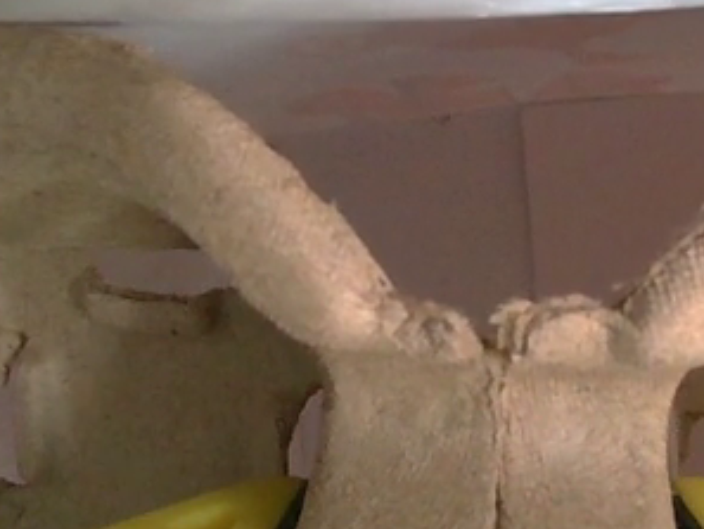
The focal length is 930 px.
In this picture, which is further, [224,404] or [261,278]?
[224,404]

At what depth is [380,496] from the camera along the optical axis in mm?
70

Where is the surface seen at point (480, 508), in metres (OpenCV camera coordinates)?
(0.009, 0.018, 0.068)

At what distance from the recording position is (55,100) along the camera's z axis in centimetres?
7.4

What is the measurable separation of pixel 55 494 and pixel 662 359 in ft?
0.26

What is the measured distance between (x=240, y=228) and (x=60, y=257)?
1.85 inches

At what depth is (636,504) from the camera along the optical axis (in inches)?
2.68

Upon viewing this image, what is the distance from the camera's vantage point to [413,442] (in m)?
0.07

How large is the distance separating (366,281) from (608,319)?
19mm

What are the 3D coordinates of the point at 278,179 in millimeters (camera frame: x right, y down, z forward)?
(-5, -7, 72)

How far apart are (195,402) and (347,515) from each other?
42mm

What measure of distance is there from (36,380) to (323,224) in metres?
0.06

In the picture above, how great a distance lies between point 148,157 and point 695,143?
0.18 m

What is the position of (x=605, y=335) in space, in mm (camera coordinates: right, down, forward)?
(19, 5, 70)

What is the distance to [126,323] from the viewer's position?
11.0 cm

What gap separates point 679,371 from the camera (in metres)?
0.07

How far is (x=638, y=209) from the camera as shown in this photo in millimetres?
225

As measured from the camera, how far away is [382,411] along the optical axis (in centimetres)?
7.1

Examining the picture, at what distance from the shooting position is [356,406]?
0.07 m
